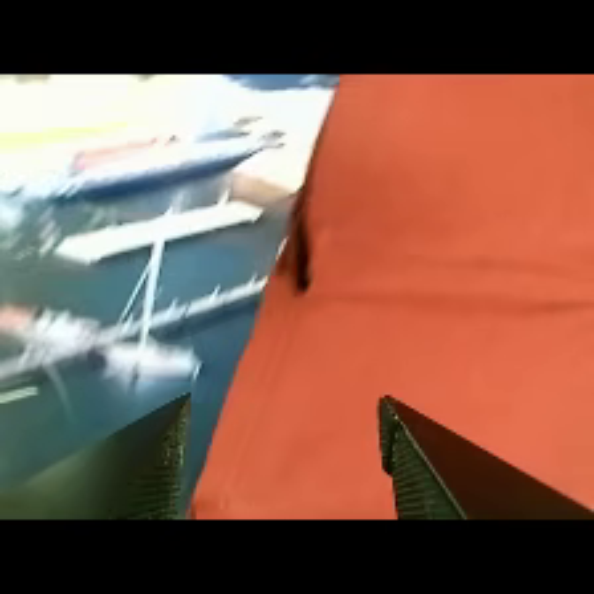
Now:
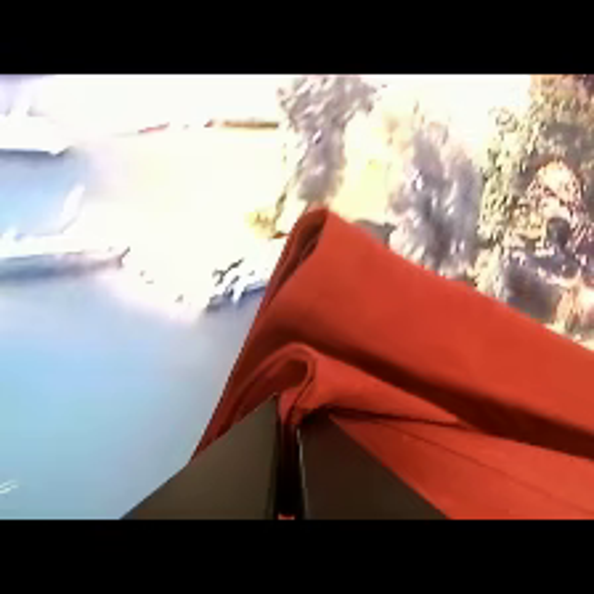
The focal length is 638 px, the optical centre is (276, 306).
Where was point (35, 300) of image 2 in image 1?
[135, 235]
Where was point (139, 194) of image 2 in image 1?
[199, 144]
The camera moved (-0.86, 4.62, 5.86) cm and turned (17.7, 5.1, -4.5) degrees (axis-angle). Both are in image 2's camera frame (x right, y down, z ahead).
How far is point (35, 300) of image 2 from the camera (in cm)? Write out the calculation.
Match in image 1: (135, 235)
Lens distortion: small
With the camera's turn undone = (135, 235) rotated by (-17.7, -5.1, 4.5) degrees = (70, 421)
Shift in y = 421 - 300 = 121 px
Pixels from centre = 421 - 306 = 115 px
Depth = (focal length * move down - pixels from centre * move ahead) / shift = (638 * 4.62 - 115 * 5.86) / 121 = (2947.56 - 673.9) / 121 = 2273.66 / 121 = 18.8 cm
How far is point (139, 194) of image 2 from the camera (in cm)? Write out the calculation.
Match in image 1: (199, 144)
Lens distortion: small
With the camera's turn undone = (199, 144) rotated by (-17.7, -5.1, 4.5) degrees = (149, 336)
Shift in y = 336 - 194 = 142 px
Pixels from centre = 336 - 306 = 30 px
Depth = (focal length * move down - pixels from centre * move ahead) / shift = (638 * 4.62 - 30 * 5.86) / 142 = (2947.56 - 175.8) / 142 = 2771.76 / 142 = 19.5 cm
